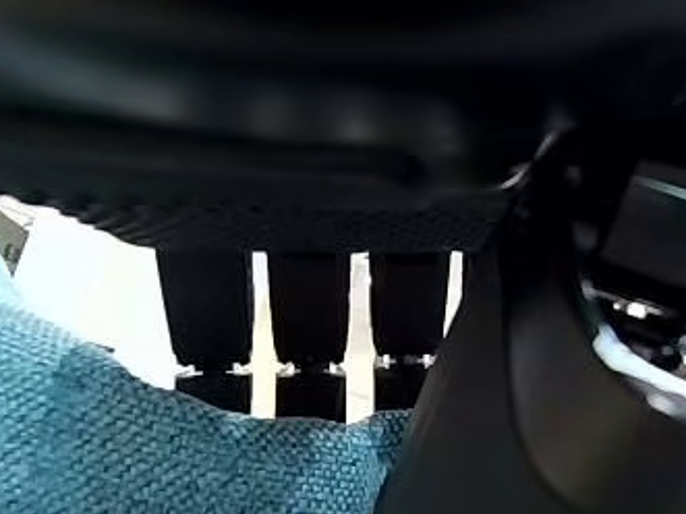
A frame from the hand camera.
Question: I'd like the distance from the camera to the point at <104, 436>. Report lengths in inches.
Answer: 4.3

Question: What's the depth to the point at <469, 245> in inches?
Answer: 3.5

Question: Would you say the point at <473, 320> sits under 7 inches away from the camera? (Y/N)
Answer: Y

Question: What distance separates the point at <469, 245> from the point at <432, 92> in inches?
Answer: 1.2

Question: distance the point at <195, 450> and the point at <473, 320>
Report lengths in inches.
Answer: 2.4

